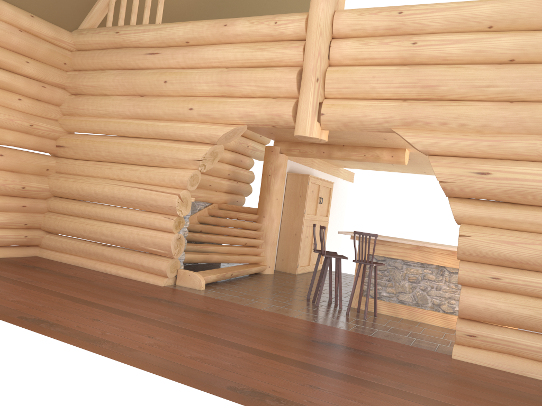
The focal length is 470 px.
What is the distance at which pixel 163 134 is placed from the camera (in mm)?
8005

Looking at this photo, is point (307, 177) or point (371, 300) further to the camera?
point (307, 177)

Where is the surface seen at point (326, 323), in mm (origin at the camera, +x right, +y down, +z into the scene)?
(787, 1696, 6612)

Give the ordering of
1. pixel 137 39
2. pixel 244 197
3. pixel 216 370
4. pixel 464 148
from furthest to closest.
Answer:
1. pixel 244 197
2. pixel 137 39
3. pixel 464 148
4. pixel 216 370

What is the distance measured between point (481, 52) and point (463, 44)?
0.24 metres

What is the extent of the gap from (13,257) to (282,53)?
6038mm

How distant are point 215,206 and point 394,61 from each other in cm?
595

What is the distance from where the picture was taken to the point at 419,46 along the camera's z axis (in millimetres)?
6215

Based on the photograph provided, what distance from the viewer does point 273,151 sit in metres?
10.7

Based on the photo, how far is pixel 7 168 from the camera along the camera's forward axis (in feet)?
27.5

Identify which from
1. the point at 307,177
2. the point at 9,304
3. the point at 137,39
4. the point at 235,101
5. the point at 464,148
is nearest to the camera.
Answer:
the point at 9,304

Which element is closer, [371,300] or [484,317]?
[484,317]

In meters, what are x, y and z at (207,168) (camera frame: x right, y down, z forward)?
(-1.08, -0.59, 7.97)

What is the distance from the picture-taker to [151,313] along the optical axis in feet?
19.3

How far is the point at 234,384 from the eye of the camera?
13.0ft

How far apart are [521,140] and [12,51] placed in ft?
26.7

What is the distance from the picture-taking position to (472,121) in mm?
5821

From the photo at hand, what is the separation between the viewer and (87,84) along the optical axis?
8.81m

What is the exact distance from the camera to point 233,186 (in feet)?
37.9

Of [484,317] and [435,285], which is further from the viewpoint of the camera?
[435,285]

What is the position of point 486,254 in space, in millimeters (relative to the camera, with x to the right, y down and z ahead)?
(2580, 613, 5630)

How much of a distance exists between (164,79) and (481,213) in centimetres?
540

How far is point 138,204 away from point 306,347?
4.16 metres
